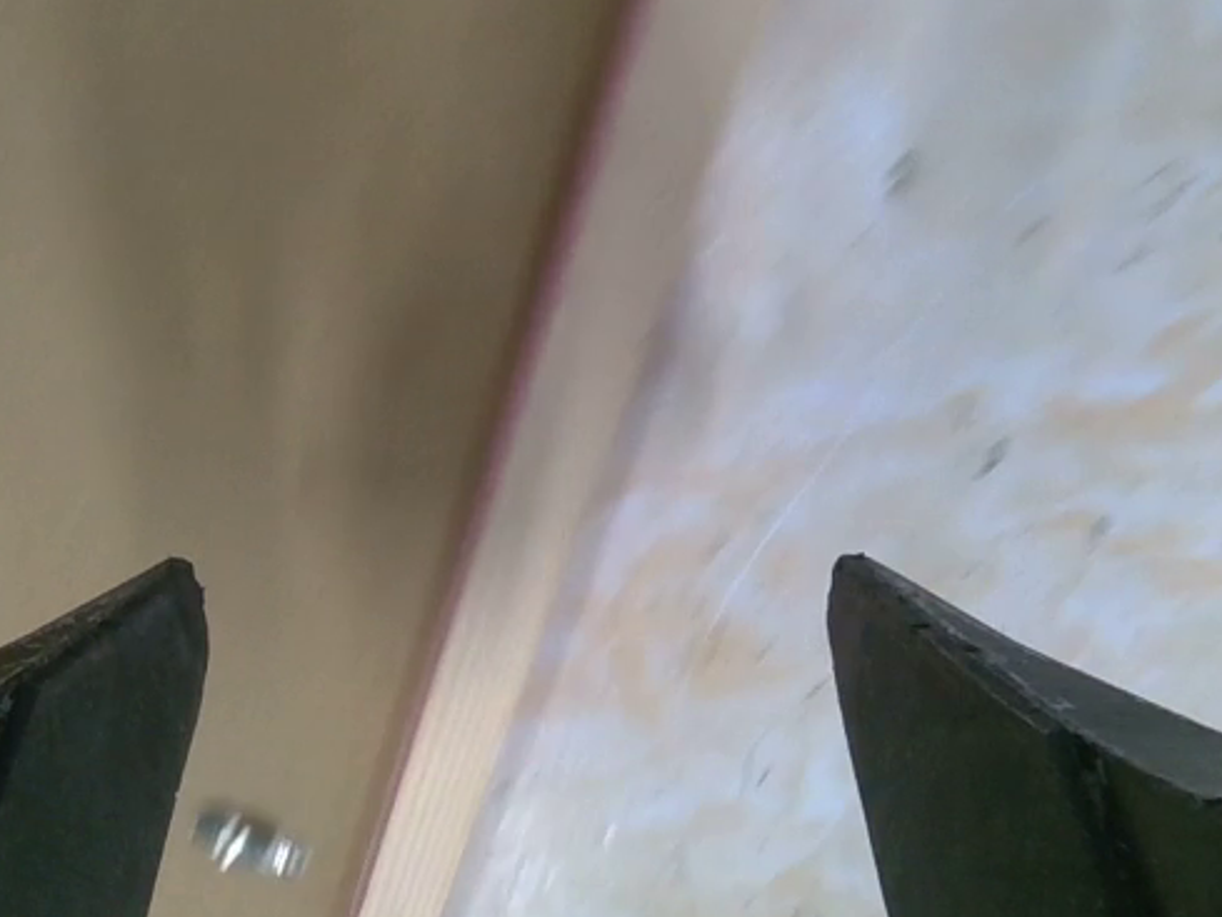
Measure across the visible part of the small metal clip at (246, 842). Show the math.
True size ≈ 2.3 cm
Opposite edges: (196, 830), (307, 858)
Size in the image = sqrt((307 - 196)^2 + (858 - 830)^2) = 114 px
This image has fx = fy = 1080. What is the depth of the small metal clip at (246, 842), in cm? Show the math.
Distance from the camera = focal length * true size / size in the image = 1080 * 2.3 / 114 = 21.8 cm
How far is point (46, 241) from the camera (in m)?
0.161
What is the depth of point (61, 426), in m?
0.173
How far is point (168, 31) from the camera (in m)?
0.151
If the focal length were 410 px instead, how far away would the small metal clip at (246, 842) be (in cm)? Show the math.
Distance from the camera = focal length * true size / size in the image = 410 * 2.3 / 114 = 8.3 cm
